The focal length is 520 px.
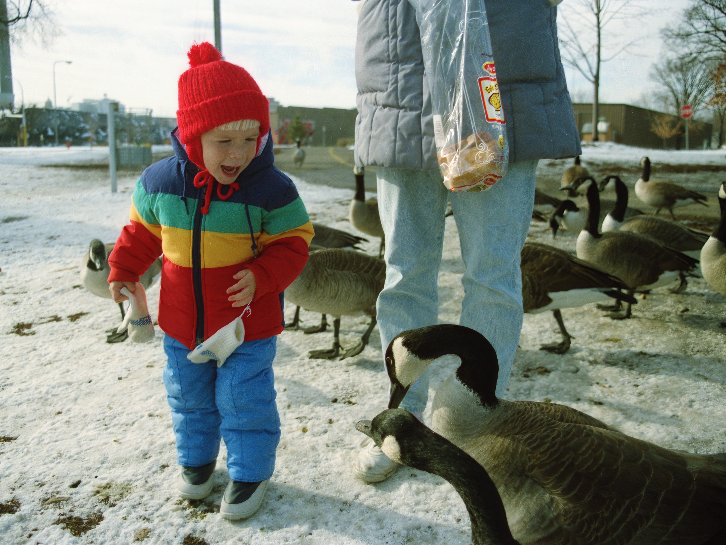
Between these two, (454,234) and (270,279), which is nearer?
(270,279)

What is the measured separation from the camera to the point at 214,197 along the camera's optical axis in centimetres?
200

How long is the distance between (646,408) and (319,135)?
23665mm

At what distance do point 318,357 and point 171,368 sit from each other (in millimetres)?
1578

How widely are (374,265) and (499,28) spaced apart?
218 centimetres

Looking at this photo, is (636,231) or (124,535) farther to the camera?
(636,231)

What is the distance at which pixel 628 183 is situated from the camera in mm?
11704

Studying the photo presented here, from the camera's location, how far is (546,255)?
3866 mm

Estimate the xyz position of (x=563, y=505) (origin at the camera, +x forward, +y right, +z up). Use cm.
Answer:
(160, 61, -71)

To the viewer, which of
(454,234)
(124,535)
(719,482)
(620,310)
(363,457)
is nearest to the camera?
(719,482)

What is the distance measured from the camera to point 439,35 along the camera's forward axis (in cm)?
184

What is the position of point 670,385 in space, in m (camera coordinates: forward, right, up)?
(3.05, 1.79, -0.66)

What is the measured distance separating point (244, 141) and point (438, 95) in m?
0.73

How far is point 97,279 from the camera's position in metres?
4.02

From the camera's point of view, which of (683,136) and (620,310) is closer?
(620,310)

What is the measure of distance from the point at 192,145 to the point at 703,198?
8.83 meters

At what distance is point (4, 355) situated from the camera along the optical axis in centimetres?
335

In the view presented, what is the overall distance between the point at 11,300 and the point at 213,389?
3.13m

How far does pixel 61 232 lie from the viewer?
6.18 meters

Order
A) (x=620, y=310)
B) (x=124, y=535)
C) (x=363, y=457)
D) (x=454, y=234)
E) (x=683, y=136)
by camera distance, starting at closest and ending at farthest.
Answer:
(x=124, y=535)
(x=363, y=457)
(x=620, y=310)
(x=454, y=234)
(x=683, y=136)

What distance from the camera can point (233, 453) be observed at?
6.90 feet

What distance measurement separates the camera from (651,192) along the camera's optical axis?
8.32 metres

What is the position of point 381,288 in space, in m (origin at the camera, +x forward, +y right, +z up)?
(3.76, 0.13, -0.12)
